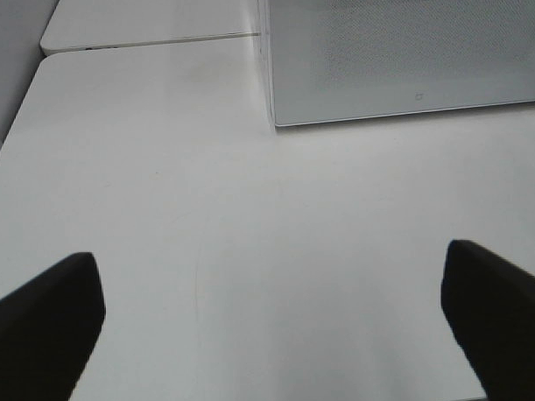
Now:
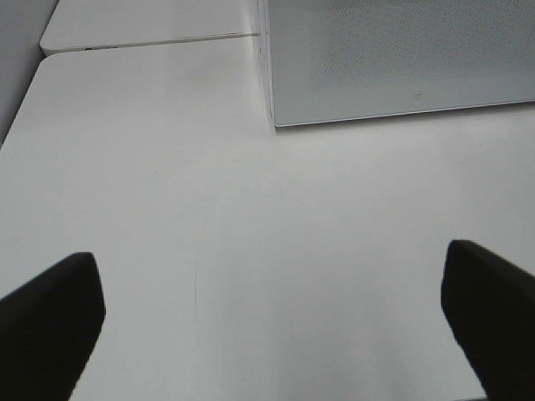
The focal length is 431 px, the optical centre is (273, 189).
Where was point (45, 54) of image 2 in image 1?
[46, 54]
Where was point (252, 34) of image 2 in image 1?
[252, 34]
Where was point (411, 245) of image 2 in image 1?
[411, 245]
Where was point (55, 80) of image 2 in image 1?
[55, 80]
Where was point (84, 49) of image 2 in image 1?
[84, 49]
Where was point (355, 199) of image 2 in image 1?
[355, 199]
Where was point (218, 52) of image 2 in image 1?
[218, 51]
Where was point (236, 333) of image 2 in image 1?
[237, 333]
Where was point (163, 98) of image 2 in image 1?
[163, 98]
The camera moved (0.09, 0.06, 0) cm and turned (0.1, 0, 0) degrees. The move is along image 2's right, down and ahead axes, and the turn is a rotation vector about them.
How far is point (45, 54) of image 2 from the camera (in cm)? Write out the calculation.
Same point in image 1: (46, 54)
Lens distortion: small
Corrected for the turn = (46, 54) rotated by (-0.1, 0, 0) degrees = (46, 55)
Parallax in x = 46 - 45 = 1 px, too small to triangulate
Depth by eye ~ 72.8 cm
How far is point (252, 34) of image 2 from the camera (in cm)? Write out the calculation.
Same point in image 1: (252, 34)
Lens distortion: small
Corrected for the turn = (252, 34) rotated by (-0.1, 0, 0) degrees = (252, 35)
Parallax in y = 35 - 34 = 1 px, too small to triangulate
Depth by eye ~ 71.3 cm
